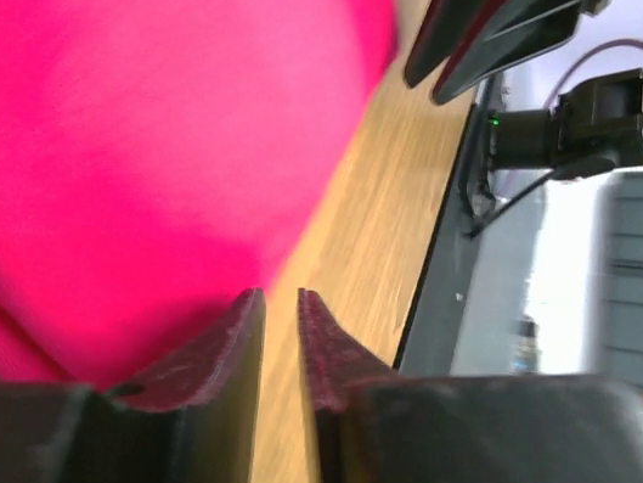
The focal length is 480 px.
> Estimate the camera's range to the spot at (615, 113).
42.7cm
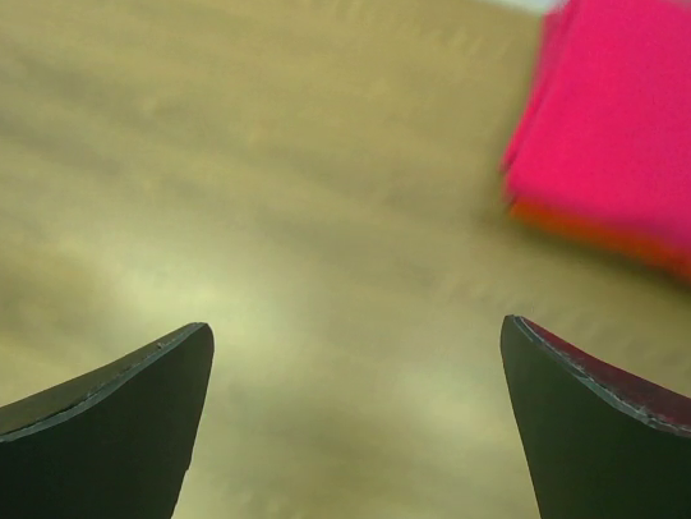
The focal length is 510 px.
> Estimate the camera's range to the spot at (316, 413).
39.1cm
